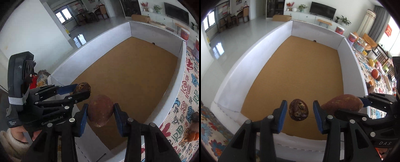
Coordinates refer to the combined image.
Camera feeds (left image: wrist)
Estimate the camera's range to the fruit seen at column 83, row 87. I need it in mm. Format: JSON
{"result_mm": 162}
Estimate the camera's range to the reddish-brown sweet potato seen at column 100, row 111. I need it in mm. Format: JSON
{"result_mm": 100}
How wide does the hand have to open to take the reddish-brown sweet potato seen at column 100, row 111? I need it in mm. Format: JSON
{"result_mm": 38}
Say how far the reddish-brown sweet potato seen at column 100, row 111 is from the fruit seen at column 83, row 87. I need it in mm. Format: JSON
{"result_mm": 80}
